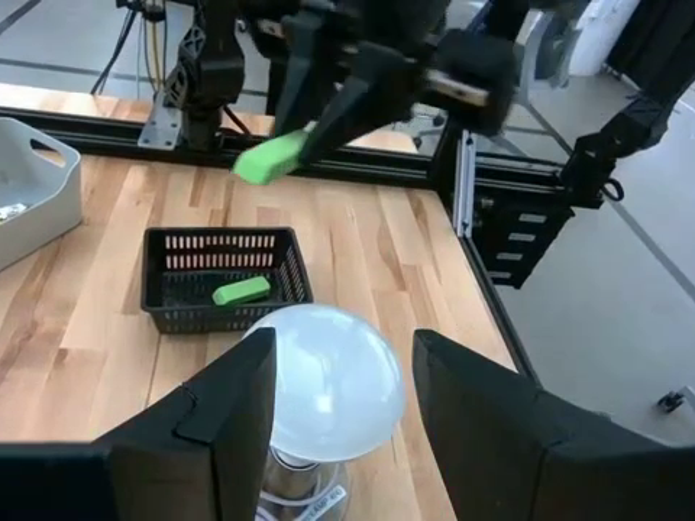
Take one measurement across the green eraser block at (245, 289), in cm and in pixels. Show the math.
Actual size ≈ 5.8 cm
Endpoints: (213, 299), (267, 284)
Size in pixels = √((267 − 213)² + (299 − 284)²) = 56 px
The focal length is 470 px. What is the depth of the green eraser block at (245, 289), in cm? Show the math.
Depth = focal length × actual size ÷ size in pixels = 470 × 5.8 ÷ 56 = 48.7 cm
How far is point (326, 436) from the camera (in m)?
0.217
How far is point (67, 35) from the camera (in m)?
2.933
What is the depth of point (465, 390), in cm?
7.8
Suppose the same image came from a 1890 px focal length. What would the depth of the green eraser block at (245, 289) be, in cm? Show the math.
Depth = focal length × actual size ÷ size in pixels = 1890 × 5.8 ÷ 56 = 195.8 cm
